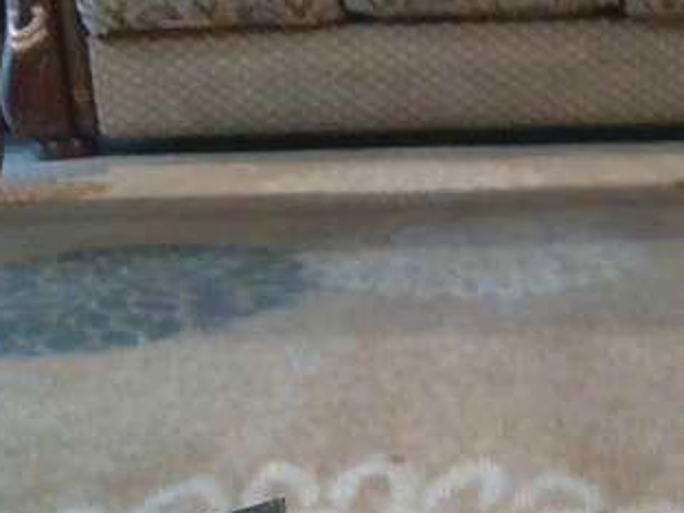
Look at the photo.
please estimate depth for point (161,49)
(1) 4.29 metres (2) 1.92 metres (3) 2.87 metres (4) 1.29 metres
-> (2) 1.92 metres
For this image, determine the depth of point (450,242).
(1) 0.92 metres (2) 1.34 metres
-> (1) 0.92 metres
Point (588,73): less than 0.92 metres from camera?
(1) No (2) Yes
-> (1) No
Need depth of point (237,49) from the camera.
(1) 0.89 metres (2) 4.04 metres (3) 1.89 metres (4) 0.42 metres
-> (3) 1.89 metres
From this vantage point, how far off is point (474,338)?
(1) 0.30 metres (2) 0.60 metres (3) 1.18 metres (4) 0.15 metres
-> (2) 0.60 metres
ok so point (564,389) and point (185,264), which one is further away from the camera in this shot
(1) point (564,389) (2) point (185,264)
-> (2) point (185,264)
